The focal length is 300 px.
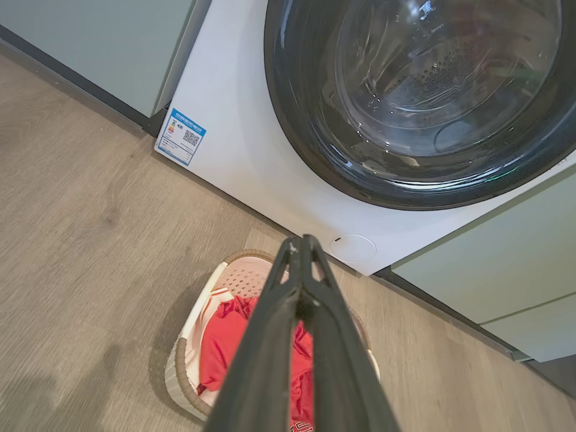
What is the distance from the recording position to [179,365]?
34.0 centimetres

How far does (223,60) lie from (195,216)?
0.308 m

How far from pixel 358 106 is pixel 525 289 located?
69.1cm

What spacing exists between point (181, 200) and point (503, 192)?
1.963 ft

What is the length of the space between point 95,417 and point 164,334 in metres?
0.128

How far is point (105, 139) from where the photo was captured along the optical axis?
597 millimetres

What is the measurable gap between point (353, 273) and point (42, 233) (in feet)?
2.177

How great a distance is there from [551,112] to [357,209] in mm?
347

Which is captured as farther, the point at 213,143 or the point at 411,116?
the point at 213,143

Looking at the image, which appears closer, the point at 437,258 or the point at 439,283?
the point at 437,258

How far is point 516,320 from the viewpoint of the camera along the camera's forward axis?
2.773 feet

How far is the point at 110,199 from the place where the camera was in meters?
0.544

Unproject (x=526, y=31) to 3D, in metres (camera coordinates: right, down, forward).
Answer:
(0.307, -0.238, 0.339)

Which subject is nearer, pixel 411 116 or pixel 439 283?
pixel 411 116

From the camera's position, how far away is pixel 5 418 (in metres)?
0.339

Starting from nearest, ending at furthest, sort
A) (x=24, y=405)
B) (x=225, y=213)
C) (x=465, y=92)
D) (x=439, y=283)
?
(x=24, y=405), (x=465, y=92), (x=225, y=213), (x=439, y=283)

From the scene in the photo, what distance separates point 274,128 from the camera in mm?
509

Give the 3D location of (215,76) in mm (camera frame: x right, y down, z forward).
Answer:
(-115, -221, 465)

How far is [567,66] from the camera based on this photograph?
33.7 cm

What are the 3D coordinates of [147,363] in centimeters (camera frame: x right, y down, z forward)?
(-20.5, 21.7, 44.5)

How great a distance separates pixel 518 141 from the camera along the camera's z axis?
1.361 feet

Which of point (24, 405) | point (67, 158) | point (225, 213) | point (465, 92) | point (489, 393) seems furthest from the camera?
point (489, 393)

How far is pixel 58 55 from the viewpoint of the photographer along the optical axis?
51.4cm
